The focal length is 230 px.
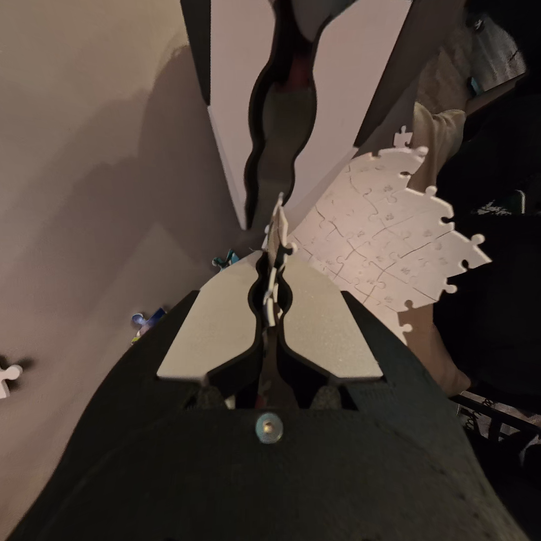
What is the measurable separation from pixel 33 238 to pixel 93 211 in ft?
0.085

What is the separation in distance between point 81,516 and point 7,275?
0.110m

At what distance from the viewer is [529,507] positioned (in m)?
0.185

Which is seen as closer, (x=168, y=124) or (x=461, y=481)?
(x=461, y=481)

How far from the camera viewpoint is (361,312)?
8.4 cm

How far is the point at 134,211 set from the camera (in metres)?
0.122

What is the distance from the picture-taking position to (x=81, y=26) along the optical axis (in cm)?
10.8

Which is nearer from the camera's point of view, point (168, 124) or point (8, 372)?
point (8, 372)

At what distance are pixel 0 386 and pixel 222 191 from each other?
140 mm

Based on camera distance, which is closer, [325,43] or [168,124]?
[325,43]

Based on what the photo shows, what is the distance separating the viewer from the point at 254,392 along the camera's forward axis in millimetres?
162

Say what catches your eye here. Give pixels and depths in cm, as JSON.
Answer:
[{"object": "curved white puzzle-ball shell", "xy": [389, 243], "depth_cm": 15.6}]

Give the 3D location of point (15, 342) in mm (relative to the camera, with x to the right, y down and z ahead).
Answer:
(-113, 32, 101)

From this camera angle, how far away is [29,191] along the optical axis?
102 millimetres

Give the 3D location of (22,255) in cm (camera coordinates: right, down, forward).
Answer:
(-11.1, -0.6, 10.1)

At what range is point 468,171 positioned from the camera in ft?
0.896

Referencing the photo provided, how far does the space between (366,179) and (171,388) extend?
143mm

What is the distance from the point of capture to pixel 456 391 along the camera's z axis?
12.48 inches
